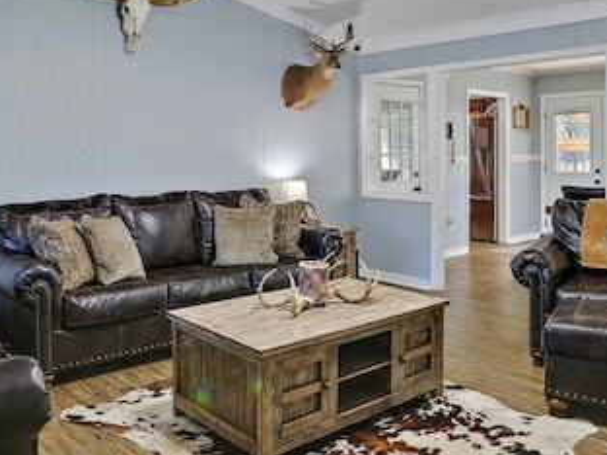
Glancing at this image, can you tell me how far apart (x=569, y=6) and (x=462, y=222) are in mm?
3840

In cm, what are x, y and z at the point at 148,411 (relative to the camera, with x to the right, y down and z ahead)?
(-79, 92, 332)

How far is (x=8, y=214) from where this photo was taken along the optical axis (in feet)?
13.6

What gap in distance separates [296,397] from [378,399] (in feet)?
1.73

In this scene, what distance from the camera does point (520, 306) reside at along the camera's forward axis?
5.46 metres

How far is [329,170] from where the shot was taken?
6.37 metres

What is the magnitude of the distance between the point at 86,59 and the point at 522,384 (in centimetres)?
371

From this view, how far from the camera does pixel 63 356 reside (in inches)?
145

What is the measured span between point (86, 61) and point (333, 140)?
2.64 m

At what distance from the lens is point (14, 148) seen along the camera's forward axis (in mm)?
4378

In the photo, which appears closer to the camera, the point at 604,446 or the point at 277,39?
the point at 604,446

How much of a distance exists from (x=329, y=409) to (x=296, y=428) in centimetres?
19

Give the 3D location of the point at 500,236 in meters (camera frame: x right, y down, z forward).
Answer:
(2.76, 0.09, 8.93)

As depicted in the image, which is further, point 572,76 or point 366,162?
point 572,76

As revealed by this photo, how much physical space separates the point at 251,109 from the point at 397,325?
124 inches

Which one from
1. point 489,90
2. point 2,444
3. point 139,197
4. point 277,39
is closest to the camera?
point 2,444

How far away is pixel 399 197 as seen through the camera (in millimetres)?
6354

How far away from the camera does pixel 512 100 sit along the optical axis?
8.91 metres

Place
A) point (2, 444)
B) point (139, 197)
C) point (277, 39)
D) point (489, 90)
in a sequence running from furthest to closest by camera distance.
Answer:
point (489, 90), point (277, 39), point (139, 197), point (2, 444)

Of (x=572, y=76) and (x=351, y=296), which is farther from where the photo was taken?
(x=572, y=76)

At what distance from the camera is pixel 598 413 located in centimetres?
328

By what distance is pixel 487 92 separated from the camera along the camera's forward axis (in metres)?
8.49

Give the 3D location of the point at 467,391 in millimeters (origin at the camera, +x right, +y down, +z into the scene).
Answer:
(886, 871, 3540)
